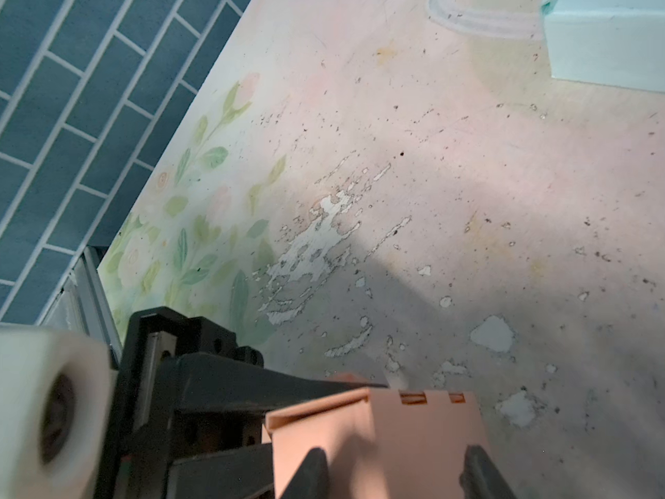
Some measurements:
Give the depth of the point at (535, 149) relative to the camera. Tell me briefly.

Roughly 7.3 in.

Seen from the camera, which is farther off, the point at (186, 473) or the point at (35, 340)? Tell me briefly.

the point at (186, 473)

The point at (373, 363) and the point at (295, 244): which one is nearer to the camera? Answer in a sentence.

The point at (373, 363) is closest.

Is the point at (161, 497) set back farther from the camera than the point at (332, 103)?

No

